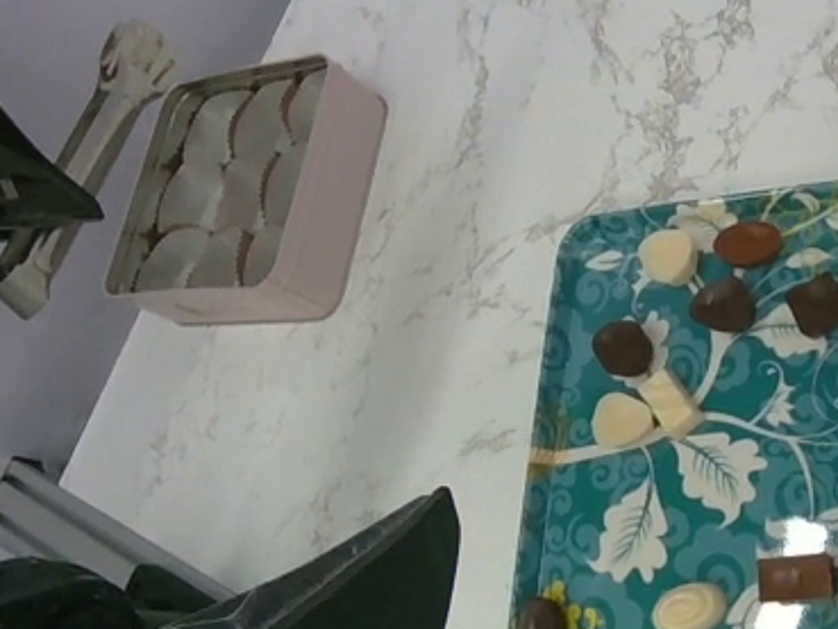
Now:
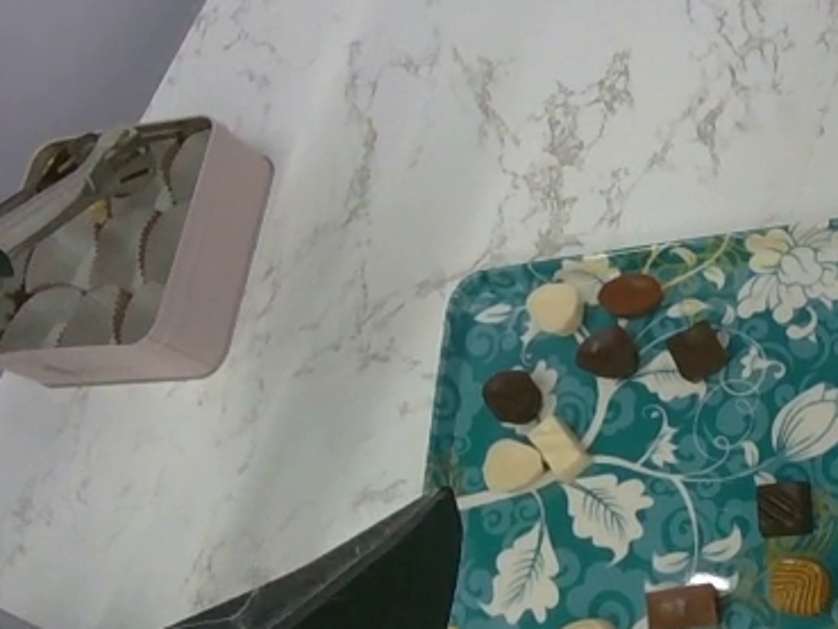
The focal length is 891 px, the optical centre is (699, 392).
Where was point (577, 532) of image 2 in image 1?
[687, 491]
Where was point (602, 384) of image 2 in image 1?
[716, 338]
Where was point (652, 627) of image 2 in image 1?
[763, 595]
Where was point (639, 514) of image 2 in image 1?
[752, 476]
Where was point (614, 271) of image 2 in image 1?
[731, 217]
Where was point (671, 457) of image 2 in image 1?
[787, 417]
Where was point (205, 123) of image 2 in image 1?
[321, 62]
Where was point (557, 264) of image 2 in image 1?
[671, 209]
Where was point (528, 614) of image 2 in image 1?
[634, 573]
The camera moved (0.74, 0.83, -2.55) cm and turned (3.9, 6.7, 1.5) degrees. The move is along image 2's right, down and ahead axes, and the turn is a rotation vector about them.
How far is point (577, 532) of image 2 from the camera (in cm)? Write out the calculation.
In image 1: (687, 491)
Lens distortion: small
Corrected for the turn = (687, 491) rotated by (-3.9, -6.7, -1.5) degrees = (585, 556)
Parallax in y = 556 - 532 = 24 px
Pixels from centre = 556 - 392 = 164 px
Depth = (focal length * move down - pixels from centre * move ahead) / parallax = (891 * 0.83 - 164 * (-2.55)) / 24 = (739.53 - (-418.2)) / 24 = 1157.73 / 24 = 48.2 cm
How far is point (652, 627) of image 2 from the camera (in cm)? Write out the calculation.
In image 1: (763, 595)
Lens distortion: small
Corrected for the turn = (763, 595) rotated by (-3.9, -6.7, -1.5) degrees = (665, 659)
Parallax in y = 659 - 627 = 32 px
Pixels from centre = 659 - 392 = 267 px
Depth = (focal length * move down - pixels from centre * move ahead) / parallax = (891 * 0.83 - 267 * (-2.55)) / 32 = (739.53 - (-680.85)) / 32 = 1420.38 / 32 = 44.4 cm
